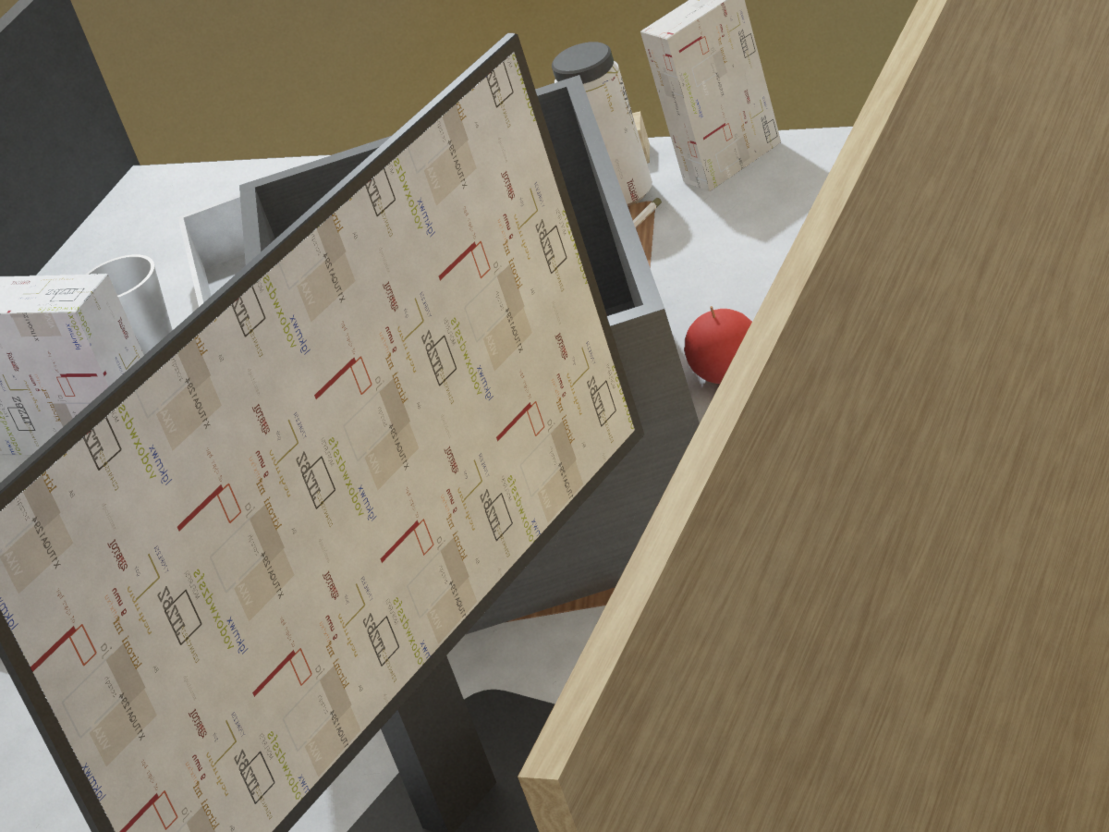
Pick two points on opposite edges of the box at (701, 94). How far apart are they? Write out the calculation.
Physical span ≈ 10.3 cm
Opposite edges: (661, 106), (763, 77)
Span in pixels = √((763 - 661)² + (106 - 77)²) = 106 px
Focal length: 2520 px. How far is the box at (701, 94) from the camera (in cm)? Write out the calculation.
Depth = focal length × physical span / span in pixels = 2520 × 10.3 / 106 = 244.9 cm
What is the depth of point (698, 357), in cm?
204.8
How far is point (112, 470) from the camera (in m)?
1.399
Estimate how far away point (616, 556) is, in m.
1.879
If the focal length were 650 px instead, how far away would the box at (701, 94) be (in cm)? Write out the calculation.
Depth = focal length × physical span / span in pixels = 650 × 10.3 / 106 = 63.2 cm
